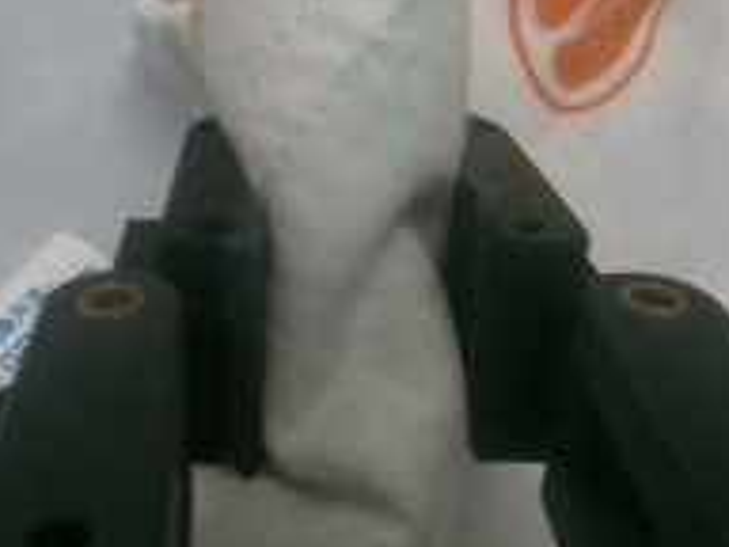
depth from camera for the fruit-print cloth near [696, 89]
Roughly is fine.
12cm or so.
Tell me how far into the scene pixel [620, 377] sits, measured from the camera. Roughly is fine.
Close to 7cm.
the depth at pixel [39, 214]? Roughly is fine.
It's 10cm away.
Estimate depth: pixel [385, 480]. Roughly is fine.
I'd say 8cm.
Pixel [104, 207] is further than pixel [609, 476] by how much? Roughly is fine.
Roughly 3cm farther from the camera.
